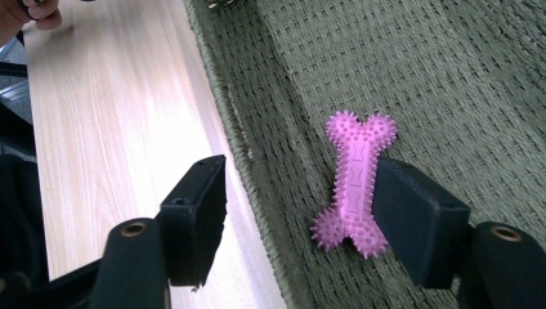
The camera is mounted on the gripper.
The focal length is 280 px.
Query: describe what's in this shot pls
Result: A black two-fingered gripper is over a pink spiky bone-shaped toy on green textured fabric, with a light wood surface to the left and part of a hand in the top left corner.
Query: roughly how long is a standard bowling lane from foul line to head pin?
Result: 60 feet, about 18.3 m
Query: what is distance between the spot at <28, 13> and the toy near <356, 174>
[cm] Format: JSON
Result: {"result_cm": 42.4}
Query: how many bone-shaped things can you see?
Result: There is one bone-shaped thing.
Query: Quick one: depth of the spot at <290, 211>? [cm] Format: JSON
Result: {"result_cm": 25.0}
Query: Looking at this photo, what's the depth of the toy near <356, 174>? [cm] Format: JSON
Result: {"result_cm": 22.0}
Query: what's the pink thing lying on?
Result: a green woven fabric surface
